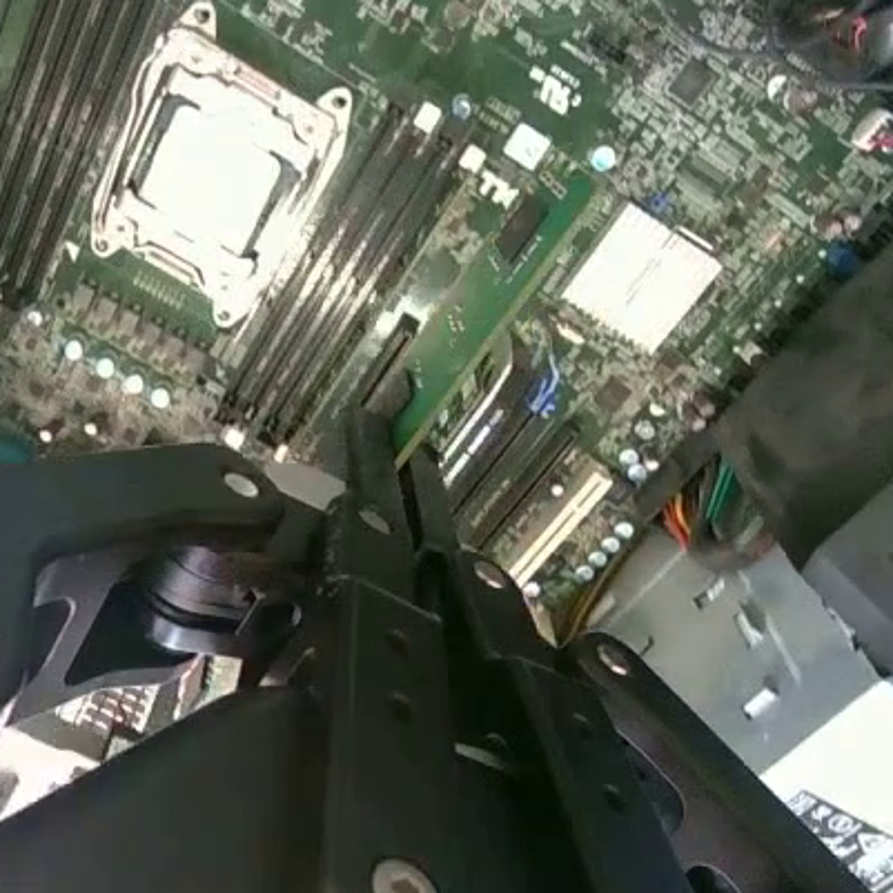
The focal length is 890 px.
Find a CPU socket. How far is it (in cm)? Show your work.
Location: (221, 165)
Opposite edges: (156, 265), (265, 76)
Apparent span = √((265 − 156)² + (265 − 76)²) = 218 px
Real span ≈ 8.2 cm
Depth = focal length × real span ÷ apparent span = 890 × 8.2 ÷ 218 = 33.5 cm
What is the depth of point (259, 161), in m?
0.324
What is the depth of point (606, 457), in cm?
37.8
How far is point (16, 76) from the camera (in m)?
0.320
